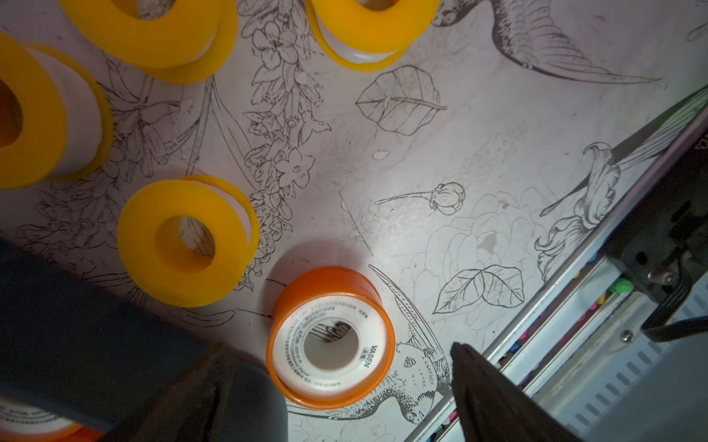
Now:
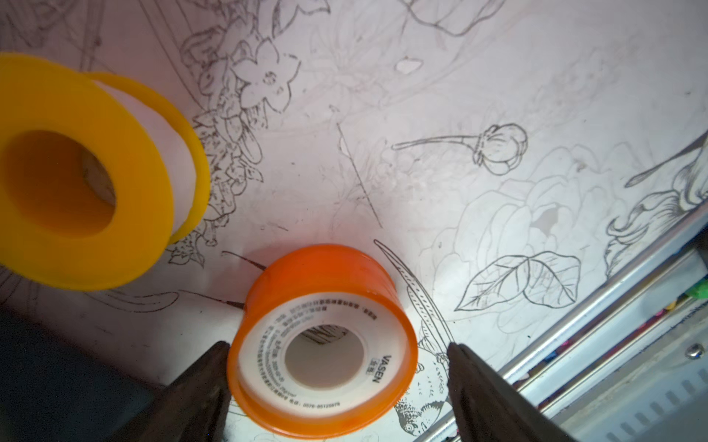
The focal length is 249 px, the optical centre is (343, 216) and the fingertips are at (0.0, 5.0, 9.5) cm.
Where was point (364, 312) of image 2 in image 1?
[359, 312]
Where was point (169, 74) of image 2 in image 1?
[237, 172]
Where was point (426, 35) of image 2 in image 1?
[390, 137]
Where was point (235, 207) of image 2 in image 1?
[274, 248]
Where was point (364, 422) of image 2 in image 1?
[358, 397]
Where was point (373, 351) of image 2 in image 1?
[365, 342]
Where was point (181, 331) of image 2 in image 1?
[236, 339]
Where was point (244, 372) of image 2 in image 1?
[275, 357]
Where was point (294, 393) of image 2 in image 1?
[308, 373]
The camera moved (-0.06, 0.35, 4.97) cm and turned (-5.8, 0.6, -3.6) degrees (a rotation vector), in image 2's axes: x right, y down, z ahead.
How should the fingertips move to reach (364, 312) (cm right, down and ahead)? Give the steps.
Match in image 1: (359, 312)
Lens distortion: small, but non-square pixels can throw off triangulation
Depth by eye ~ 8.6 cm
Right of the camera ~ 0.7 cm
Down from the camera ~ 3.1 cm
From the fingertips = (right, down, depth) - fingertips = (0.7, 3.1, 8.6) - (0.0, 5.0, 9.5) = (0.7, -1.9, -0.9) cm
Between the fingers? no
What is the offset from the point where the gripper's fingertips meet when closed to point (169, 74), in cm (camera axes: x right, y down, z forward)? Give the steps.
Match in image 1: (237, 172)
Lens distortion: small
Corrected for the turn = (237, 172) rotated by (5.8, -0.6, 3.6) degrees = (235, 138)
Shift in x = 235 - 169 = 66 px
Pixels from centre = 235 - 343 = -108 px
Depth = (focal length * move right - pixels from centre * move ahead) / shift = (249 * (-0.06) - (-108) * 4.97) / 66 = (-14.94 - (-536.76)) / 66 = 521.82 / 66 = 7.9 cm
Right of the camera ~ -5.6 cm
Down from the camera ~ -4.3 cm
From the fingertips = (right, down, depth) - fingertips = (-5.6, -4.3, 7.9) - (0.0, 5.0, 9.5) = (-5.6, -9.3, -1.6) cm
Between the fingers? no
